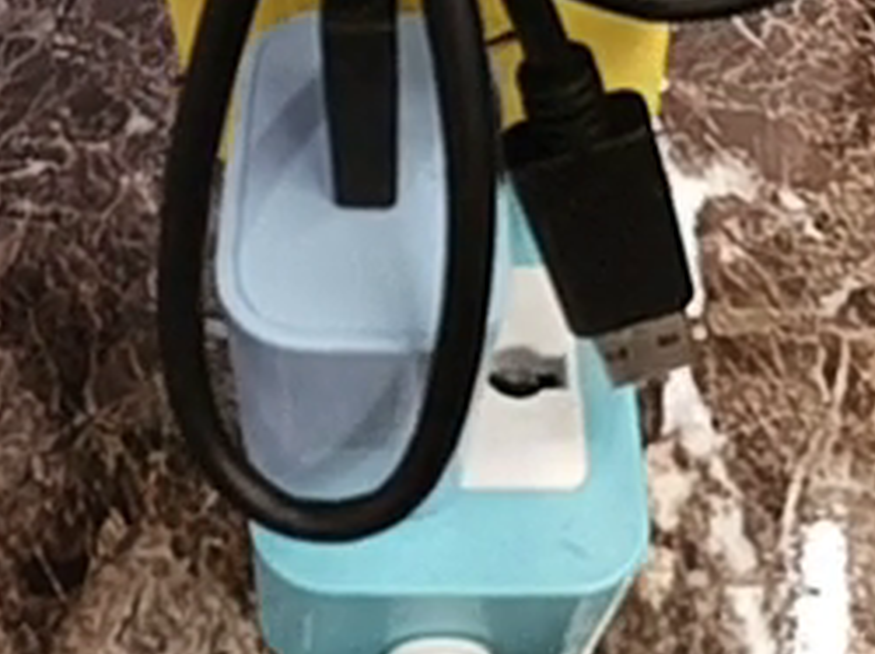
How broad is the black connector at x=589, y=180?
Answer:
14 mm.
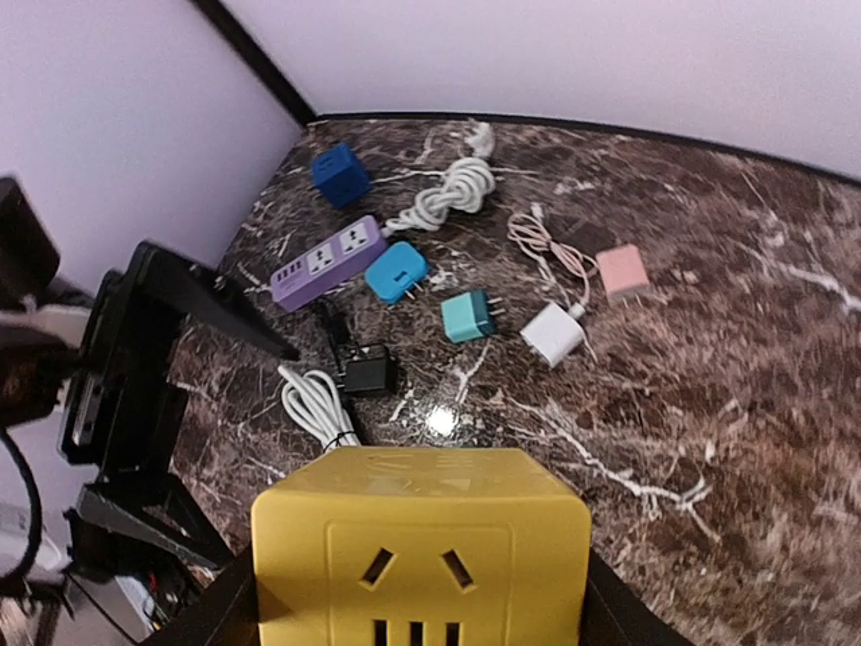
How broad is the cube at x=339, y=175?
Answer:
62 mm.
